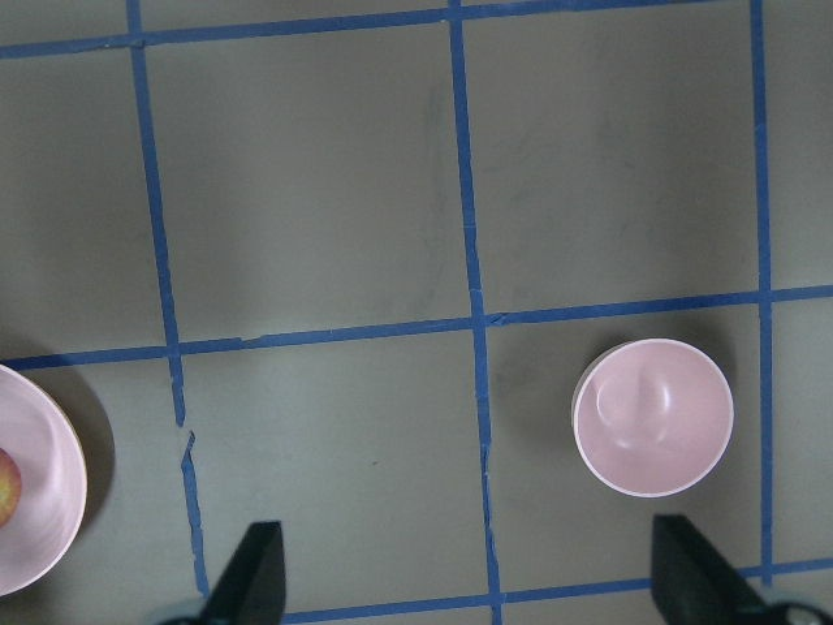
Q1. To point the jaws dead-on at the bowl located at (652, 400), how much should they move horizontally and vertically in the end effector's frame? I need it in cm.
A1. Shift 17.8 cm right and 4.8 cm down.

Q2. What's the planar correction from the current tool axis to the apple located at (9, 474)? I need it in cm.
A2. You'd move 32.9 cm left and 9.6 cm down.

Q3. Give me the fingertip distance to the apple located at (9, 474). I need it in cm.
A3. Looks like 44.8 cm.

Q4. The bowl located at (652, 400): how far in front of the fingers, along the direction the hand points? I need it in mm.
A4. 337 mm.

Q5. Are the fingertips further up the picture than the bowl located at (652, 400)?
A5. No.

